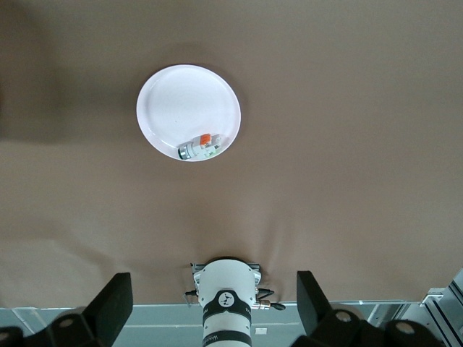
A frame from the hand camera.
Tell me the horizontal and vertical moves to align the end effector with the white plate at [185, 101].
7.0 cm left and 14.9 cm up to line up with the white plate.

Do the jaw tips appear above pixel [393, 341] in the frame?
Yes.

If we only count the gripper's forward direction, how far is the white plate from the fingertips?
34.9 cm forward.

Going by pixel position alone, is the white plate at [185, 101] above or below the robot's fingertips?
In the picture, the white plate at [185, 101] is above the robot's fingertips.

